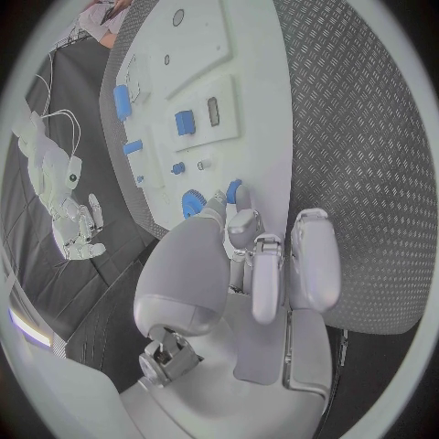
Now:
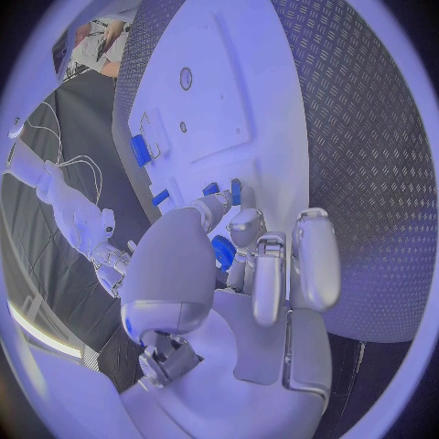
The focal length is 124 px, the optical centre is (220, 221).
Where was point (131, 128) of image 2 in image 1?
[117, 81]
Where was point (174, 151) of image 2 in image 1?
[154, 93]
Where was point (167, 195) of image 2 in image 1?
[141, 146]
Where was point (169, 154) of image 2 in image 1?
[149, 97]
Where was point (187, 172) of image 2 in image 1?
[164, 113]
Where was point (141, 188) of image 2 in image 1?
[118, 154]
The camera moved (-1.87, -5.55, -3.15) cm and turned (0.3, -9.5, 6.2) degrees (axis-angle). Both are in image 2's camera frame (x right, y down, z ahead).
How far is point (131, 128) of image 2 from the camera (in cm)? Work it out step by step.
Same point in image 1: (117, 81)
Lens distortion: too large to triangulate
Depth ≈ 25.3 cm
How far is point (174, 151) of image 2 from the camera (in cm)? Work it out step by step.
Same point in image 1: (154, 93)
Lens distortion: too large to triangulate
Depth ≈ 18.7 cm
